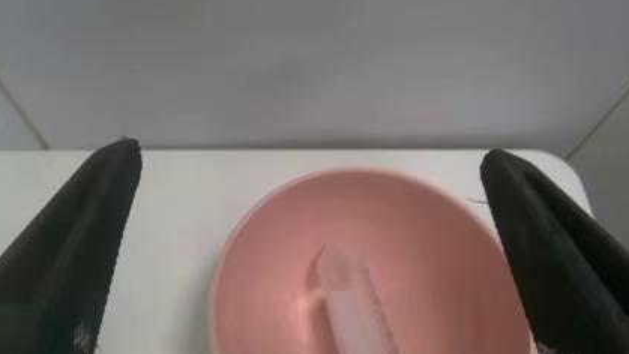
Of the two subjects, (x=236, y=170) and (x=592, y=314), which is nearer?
(x=592, y=314)

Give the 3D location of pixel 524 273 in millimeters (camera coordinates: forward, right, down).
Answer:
(106, 44, 20)

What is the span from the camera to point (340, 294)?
0.289 metres

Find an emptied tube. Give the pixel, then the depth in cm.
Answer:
[356,335], 27.8 cm

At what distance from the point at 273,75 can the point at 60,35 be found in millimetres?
122

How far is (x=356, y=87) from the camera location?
0.310 m

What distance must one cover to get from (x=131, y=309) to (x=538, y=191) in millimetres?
257

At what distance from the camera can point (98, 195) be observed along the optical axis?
9.4cm

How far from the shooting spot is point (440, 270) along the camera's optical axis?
27.9 cm

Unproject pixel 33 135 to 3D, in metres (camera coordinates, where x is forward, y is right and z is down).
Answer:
(0.333, -0.202, -0.030)

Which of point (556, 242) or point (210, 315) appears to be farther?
point (210, 315)

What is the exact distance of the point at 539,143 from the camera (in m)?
0.381

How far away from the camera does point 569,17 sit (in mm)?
275

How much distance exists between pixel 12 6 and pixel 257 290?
0.640 ft

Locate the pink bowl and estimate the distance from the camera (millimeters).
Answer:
(242, 299), 247 millimeters

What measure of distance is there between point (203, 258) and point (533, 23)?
23.8 centimetres

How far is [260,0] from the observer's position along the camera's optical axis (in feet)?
0.808

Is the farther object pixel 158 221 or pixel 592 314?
pixel 158 221

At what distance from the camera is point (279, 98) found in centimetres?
31.3
